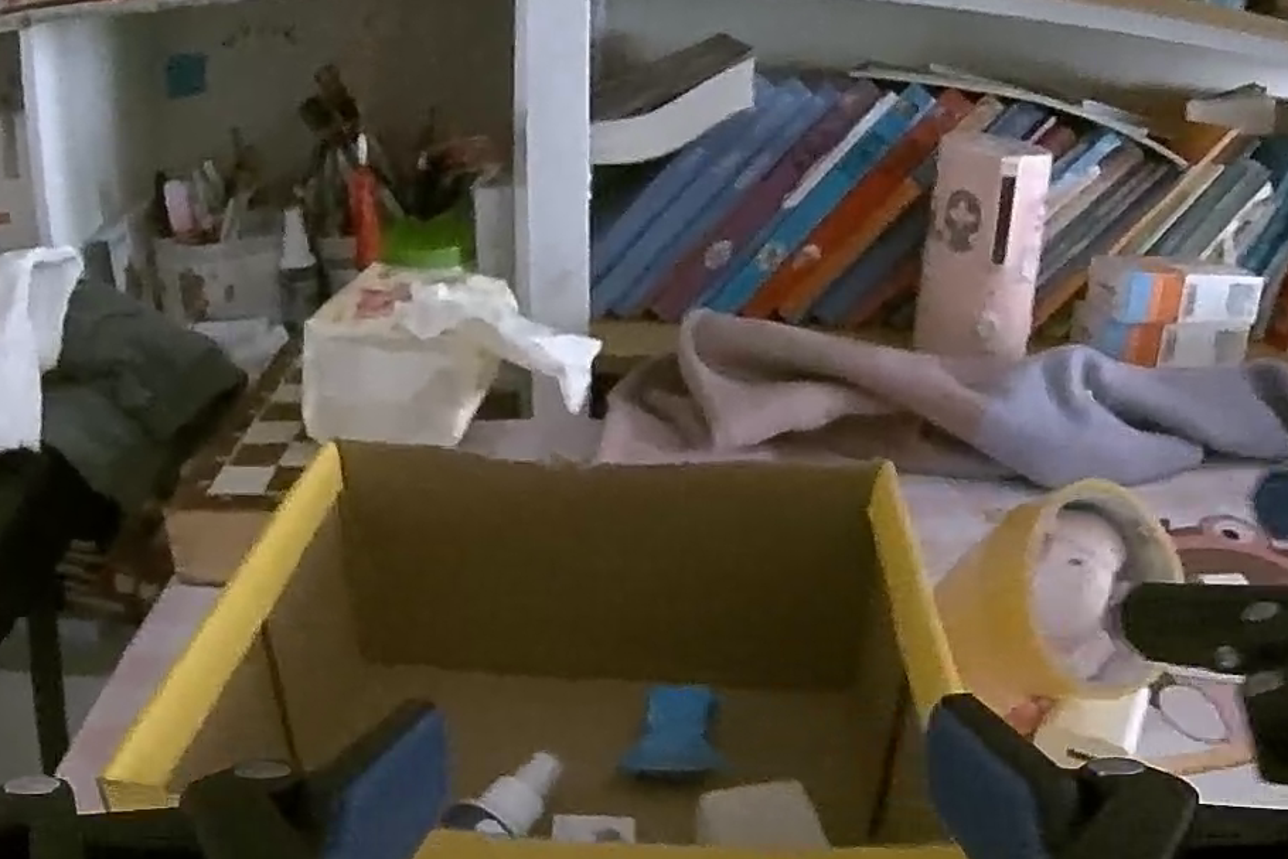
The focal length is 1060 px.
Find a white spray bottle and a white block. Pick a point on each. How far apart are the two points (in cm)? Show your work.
White spray bottle: at (508, 791), depth ≈ 37.1 cm
White block: at (762, 814), depth ≈ 36.7 cm
Gap across the image ≈ 9.3 cm
Depth gap = 37.1 − 36.7 = 0.4 cm
Distance = √(gap across the image² + depth gap²) = √(9.3² + 0.4²) = 9.3 cm
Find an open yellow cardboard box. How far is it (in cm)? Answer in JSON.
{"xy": [605, 576], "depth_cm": 44.7}
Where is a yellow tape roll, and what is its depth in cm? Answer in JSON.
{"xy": [1058, 602], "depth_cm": 42.2}
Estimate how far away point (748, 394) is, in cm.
64.9
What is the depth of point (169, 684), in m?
0.280
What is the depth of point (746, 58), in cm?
68.5
